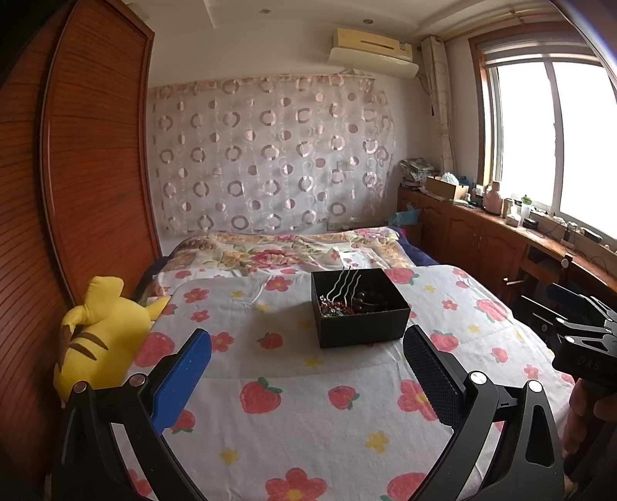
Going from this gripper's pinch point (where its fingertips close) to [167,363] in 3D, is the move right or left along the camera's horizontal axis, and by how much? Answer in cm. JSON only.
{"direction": "left", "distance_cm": 5.3}

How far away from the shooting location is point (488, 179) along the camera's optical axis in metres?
1.531

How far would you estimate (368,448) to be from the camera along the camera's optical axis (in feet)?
0.580

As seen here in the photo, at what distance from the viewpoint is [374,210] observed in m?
2.266

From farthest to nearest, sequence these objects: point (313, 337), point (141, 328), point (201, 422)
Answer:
point (141, 328)
point (313, 337)
point (201, 422)

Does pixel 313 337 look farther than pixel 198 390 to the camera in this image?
Yes

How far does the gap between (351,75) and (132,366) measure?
2.462 m

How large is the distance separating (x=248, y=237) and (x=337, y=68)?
1.777 m

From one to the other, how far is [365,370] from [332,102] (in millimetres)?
2191

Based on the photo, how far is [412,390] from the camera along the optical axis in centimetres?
23.9

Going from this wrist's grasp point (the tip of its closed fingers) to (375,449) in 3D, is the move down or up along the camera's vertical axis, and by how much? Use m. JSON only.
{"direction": "down", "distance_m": 0.153}

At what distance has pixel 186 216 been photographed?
1992 mm

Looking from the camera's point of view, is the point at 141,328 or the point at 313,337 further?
the point at 141,328

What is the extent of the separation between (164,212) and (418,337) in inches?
93.26

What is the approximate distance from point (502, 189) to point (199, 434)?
2026 millimetres

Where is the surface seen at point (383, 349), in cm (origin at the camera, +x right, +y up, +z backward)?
(10.6, -12.4, -30.8)

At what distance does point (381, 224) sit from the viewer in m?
2.328

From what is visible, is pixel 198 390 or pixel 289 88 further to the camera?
pixel 289 88

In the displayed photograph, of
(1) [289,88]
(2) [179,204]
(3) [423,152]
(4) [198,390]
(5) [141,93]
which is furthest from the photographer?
(3) [423,152]

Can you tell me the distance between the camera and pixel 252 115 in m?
1.733

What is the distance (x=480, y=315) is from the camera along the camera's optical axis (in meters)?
0.352

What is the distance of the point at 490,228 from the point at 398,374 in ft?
4.725

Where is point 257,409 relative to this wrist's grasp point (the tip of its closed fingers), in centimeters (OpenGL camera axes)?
(-5.7, -13.0, -9.4)

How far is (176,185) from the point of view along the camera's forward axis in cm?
185.3

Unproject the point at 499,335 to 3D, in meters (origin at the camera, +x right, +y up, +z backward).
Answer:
(0.331, -0.127, -0.296)

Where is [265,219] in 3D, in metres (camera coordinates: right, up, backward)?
(-0.393, 0.401, -2.155)

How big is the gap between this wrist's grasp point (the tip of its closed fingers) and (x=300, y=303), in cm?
28.8
